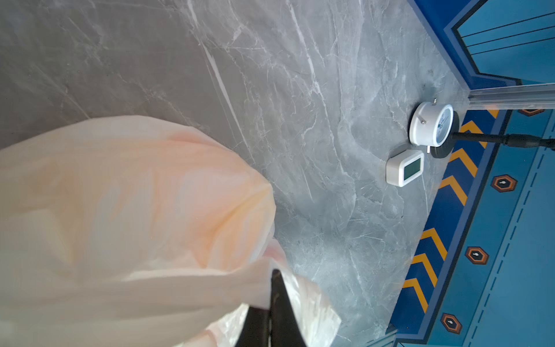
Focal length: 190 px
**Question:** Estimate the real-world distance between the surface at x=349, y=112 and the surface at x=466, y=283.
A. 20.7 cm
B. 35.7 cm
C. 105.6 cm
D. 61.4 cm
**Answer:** D.

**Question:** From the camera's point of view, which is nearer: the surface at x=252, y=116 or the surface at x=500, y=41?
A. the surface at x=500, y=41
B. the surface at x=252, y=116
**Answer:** B.

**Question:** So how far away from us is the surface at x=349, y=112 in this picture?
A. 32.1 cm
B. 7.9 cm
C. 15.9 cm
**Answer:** A.

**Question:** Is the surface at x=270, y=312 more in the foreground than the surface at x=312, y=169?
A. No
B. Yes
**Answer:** B.

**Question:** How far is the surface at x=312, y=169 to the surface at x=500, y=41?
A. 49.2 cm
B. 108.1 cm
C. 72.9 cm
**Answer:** A.

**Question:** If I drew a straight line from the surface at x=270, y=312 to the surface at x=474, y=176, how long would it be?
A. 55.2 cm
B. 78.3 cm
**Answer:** B.

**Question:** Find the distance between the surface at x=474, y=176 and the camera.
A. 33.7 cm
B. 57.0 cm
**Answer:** B.

